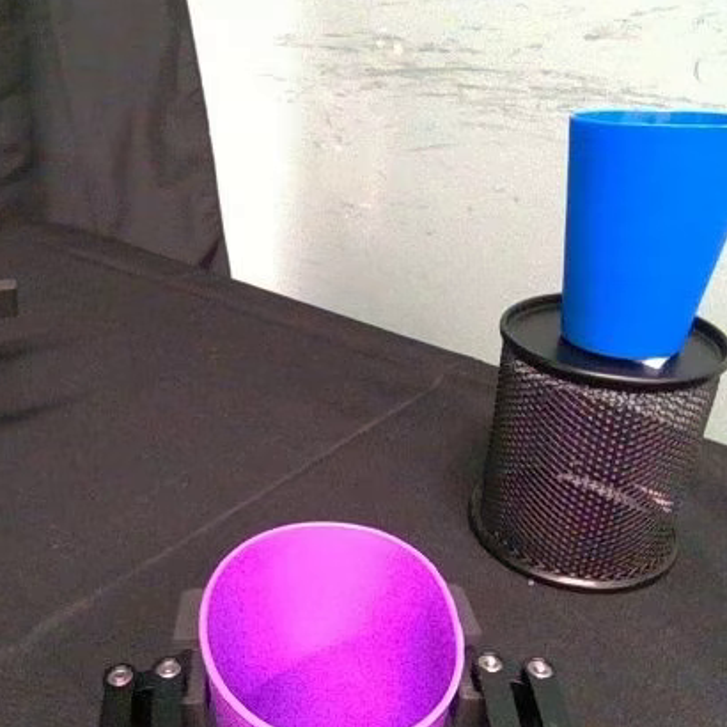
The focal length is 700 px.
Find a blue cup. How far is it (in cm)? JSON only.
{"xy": [656, 176], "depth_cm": 21.9}
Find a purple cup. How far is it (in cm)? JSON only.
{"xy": [330, 632], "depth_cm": 17.3}
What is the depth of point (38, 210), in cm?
85.2
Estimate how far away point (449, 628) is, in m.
0.15
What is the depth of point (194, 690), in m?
0.14
